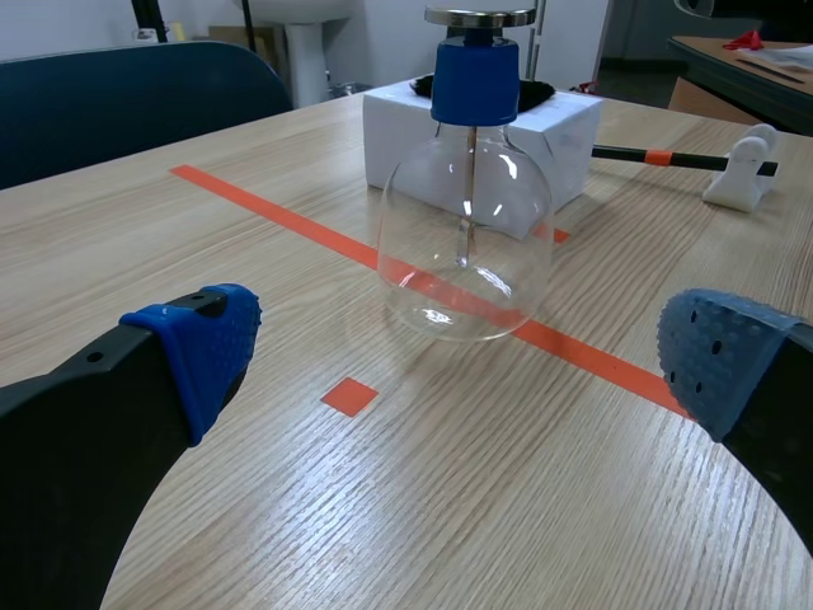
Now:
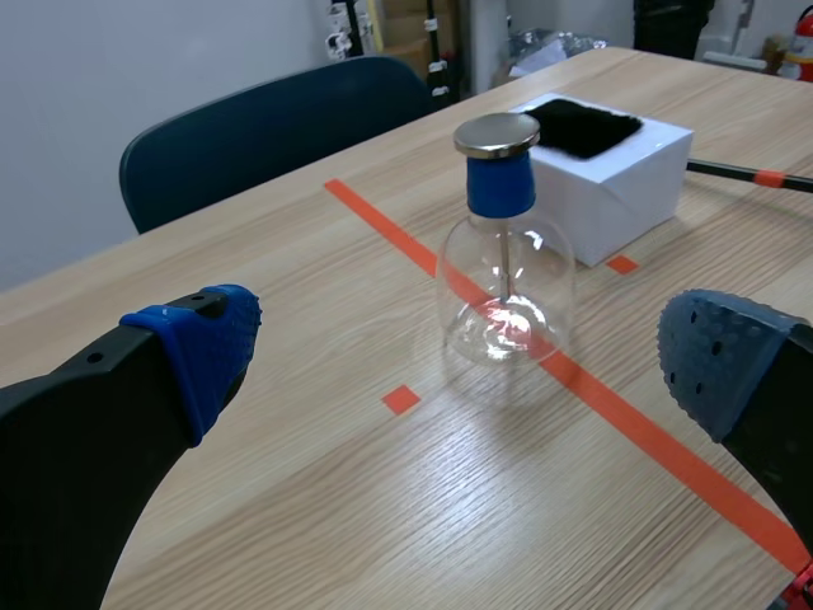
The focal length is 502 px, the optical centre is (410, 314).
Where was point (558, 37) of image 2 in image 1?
hidden
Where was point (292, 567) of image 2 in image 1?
out of view
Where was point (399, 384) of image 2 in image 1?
[341, 378]
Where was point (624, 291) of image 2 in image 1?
[568, 257]
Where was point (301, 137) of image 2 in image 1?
[130, 122]
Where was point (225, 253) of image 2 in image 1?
[26, 244]
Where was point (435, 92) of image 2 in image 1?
hidden
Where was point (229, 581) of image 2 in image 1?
out of view
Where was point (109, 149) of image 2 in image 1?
out of view
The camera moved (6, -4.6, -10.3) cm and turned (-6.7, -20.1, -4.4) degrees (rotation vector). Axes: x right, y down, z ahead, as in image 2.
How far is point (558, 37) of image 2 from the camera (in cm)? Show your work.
Same point in image 1: hidden, so can't triangulate
Estimated depth: about 216.2 cm
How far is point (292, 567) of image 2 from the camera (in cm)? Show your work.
Same point in image 1: out of view, so can't triangulate
Estimated depth: about 26.8 cm
